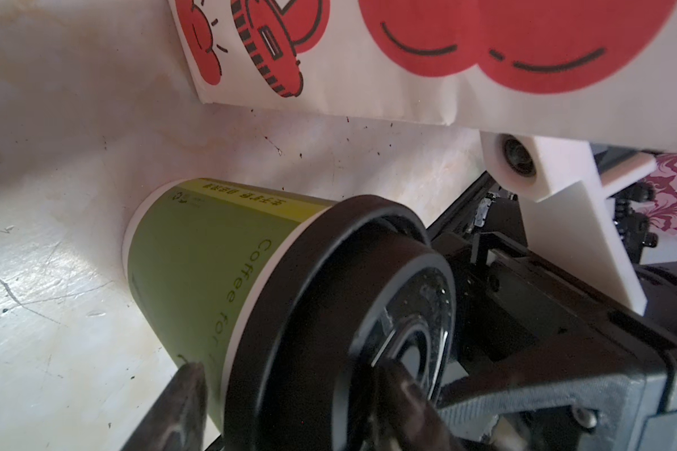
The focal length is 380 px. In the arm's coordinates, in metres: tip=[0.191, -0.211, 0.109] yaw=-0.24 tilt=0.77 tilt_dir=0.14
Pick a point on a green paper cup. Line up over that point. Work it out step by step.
Green paper cup: pixel (209, 234)
Where the gripper would land: (282, 390)
Error right in the picture ≈ 0.007 m (as if seen from straight overhead; perspective puts the point's pixel left of the landing spot)
Error up in the picture ≈ 0.024 m
Picture right, in the arm's axes = (cos(yaw), sin(yaw)) = (cos(-0.24), sin(-0.24)) = (0.971, -0.238)
Picture up, in the arm's axes = (-sin(yaw), cos(yaw)) = (0.238, 0.971)
Move = error right × picture right + error up × picture up = 0.007 × (0.971, -0.238) + 0.024 × (0.238, 0.971) = (0.013, 0.022) m
Target = tip + move = (0.191, -0.211) + (0.013, 0.022) = (0.204, -0.189) m
Distance to move = √(0.013² + 0.022²) = 0.026 m
Lined up before moving (within 0.02 m)? 0.026 ≥ 0.02, so no
